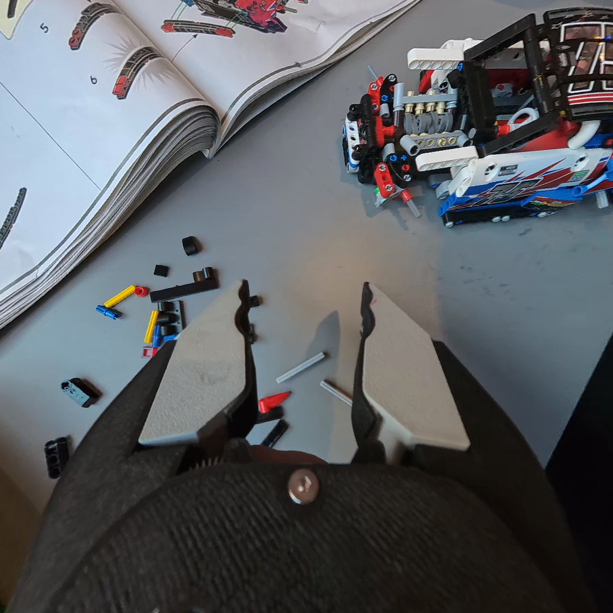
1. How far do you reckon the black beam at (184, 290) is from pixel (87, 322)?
71 millimetres
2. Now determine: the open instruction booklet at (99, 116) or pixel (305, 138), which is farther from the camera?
pixel (305, 138)
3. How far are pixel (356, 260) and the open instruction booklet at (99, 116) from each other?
191 millimetres
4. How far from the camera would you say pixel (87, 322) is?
183 millimetres
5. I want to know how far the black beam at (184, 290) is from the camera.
187 millimetres
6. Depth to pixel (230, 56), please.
186 millimetres
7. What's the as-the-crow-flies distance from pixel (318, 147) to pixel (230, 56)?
86 millimetres
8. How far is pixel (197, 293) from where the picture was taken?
190 millimetres
